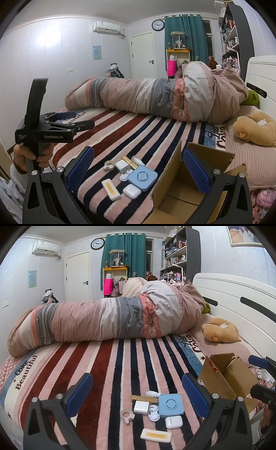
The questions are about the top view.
For the log: distance between the pale blue square speaker at pixel (142, 177) and point (79, 73) in mm?
2561 millimetres.
For the log: distance between the open cardboard box at pixel (174, 189) and point (54, 146) in mm?
659 millimetres.
Give an estimate of the distance between point (188, 190) and point (162, 119). [mm]
505 millimetres.
Farther one, point (182, 49) or the pale blue square speaker at pixel (142, 177)?
Point (182, 49).
How far does the open cardboard box at pixel (174, 189) lie from the point of view of this shot in mm?
271 millimetres.
